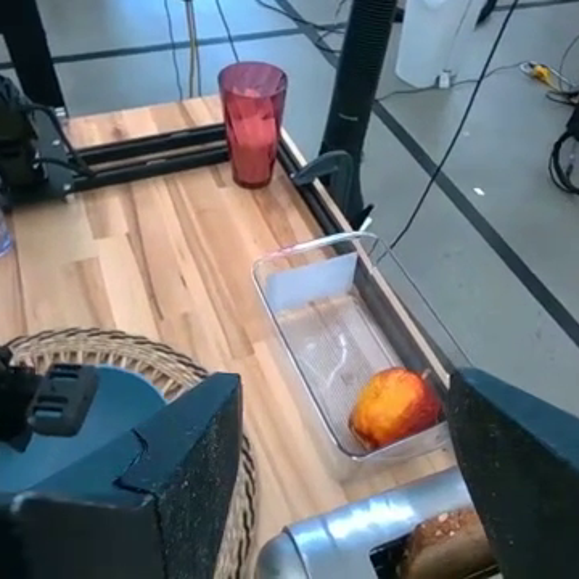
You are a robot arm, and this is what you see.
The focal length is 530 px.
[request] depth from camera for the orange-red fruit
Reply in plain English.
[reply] It's 19.2 inches away.
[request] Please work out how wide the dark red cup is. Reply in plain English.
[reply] 2.9 inches wide.
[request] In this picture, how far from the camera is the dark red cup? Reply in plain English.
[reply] About 27.4 inches from the camera.
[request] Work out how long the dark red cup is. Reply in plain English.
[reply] Roughly 6.6 inches at its longest.
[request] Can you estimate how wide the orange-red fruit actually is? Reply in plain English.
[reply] About 3.2 inches.
